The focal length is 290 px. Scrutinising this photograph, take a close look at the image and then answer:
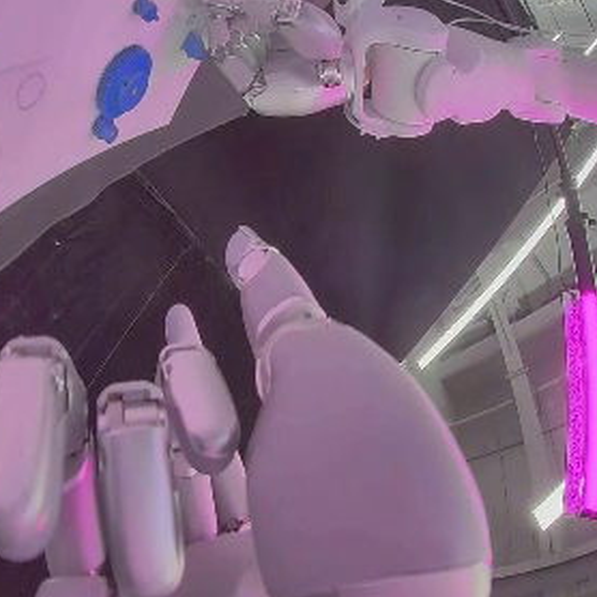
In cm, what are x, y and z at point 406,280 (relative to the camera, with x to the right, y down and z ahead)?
(48.6, -7.4, 126.5)

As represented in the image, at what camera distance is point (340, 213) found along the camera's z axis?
1.111 meters

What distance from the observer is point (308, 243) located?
3.713 ft

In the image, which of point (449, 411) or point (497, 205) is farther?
point (449, 411)

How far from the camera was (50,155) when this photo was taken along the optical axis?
0.613 feet

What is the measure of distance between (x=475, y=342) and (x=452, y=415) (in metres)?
0.624

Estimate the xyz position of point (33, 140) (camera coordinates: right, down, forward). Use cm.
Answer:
(-19.8, -10.9, 15.6)

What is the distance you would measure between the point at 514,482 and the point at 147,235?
3.089m

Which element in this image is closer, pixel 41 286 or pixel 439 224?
pixel 41 286

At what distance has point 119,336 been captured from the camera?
70.7 centimetres

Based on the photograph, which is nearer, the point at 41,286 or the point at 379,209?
the point at 41,286

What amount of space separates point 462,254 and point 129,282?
1355 mm

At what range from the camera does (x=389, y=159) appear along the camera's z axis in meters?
1.063

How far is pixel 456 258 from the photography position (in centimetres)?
125.7

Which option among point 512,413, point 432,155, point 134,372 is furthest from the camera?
point 512,413

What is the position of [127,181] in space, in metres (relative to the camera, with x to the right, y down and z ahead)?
(-0.502, -0.301, 0.763)

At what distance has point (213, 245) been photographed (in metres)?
1.043

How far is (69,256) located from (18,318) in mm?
186

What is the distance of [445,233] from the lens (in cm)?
120.6

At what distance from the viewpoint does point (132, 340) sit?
727mm

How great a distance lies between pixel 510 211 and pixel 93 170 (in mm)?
1580

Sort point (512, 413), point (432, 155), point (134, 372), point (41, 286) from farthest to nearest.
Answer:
point (512, 413)
point (432, 155)
point (134, 372)
point (41, 286)

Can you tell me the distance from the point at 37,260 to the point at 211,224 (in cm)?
59.1
